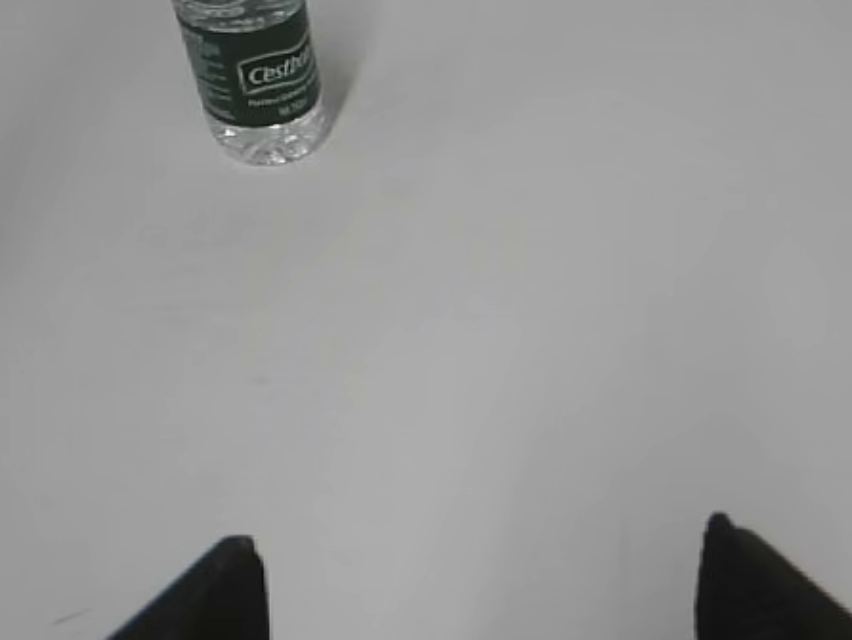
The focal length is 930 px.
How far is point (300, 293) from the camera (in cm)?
44.2
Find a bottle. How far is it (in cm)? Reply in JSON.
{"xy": [253, 71], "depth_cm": 44.1}
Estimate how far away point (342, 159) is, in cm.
49.6
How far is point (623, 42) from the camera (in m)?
0.56
